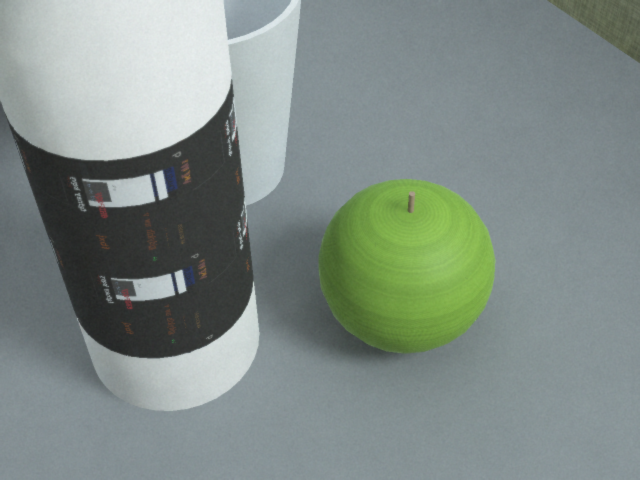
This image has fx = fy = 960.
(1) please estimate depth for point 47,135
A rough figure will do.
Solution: 29 centimetres
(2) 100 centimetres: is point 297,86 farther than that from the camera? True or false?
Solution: False
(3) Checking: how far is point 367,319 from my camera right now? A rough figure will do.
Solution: 39 centimetres
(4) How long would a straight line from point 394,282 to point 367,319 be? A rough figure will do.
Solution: 2 centimetres
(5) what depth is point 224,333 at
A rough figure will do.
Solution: 39 centimetres
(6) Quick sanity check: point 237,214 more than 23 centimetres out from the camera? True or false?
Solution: True
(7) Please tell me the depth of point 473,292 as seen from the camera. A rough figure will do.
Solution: 39 centimetres
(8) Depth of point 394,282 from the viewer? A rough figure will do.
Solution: 38 centimetres
